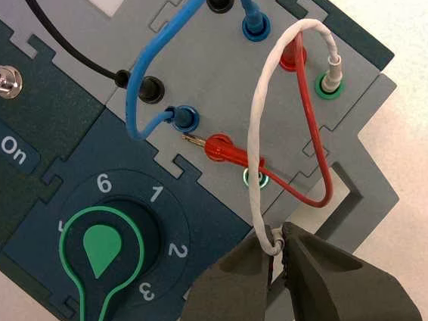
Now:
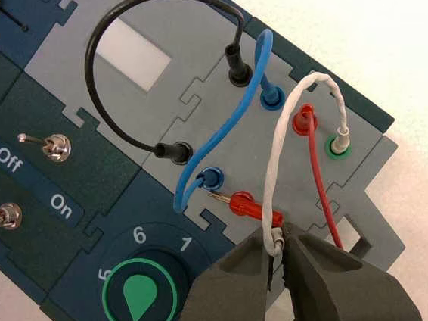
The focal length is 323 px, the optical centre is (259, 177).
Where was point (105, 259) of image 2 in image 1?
[65, 210]
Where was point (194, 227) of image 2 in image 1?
[166, 175]
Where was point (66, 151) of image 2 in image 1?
[17, 85]
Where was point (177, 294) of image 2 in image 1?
[144, 246]
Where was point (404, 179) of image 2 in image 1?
[398, 134]
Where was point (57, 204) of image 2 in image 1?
[8, 148]
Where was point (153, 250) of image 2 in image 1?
[119, 200]
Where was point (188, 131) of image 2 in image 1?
[159, 64]
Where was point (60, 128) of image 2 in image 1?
[8, 58]
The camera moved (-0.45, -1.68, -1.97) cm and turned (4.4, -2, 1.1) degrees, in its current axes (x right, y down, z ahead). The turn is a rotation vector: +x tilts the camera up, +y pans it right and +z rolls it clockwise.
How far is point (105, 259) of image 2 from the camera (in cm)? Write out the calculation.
Match in image 1: (65, 210)
Lens distortion: small
Without the rotation = (65, 210) rotated by (-4.4, 2, -1.1) degrees = (79, 238)
Disparity in x = 79 − 105 = -26 px
Pixels from centre = 79 − 259 = -180 px
Depth = (focal length × move right − pixels from centre × move ahead) / disparity = (323 × (-0.45) − (-180) × (-1.97)) / (-26) = (-145.35 − 354.6) / (-26) = -499.95 / (-26) = 19.2 cm
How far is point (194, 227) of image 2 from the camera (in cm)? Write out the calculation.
Match in image 1: (166, 175)
Lens distortion: small
Without the rotation = (166, 175) rotated by (-4.4, 2, -1.1) degrees = (178, 201)
Disparity in y = 201 − 227 = -26 px
Pixels from centre = 201 − 177 = 24 px
Depth = (focal length × move down − pixels from centre × move ahead) / disparity = (323 × (-1.68) − 24 × (-1.97)) / (-26) = (-542.64 − (-47.28)) / (-26) = -495.36 / (-26) = 19.1 cm
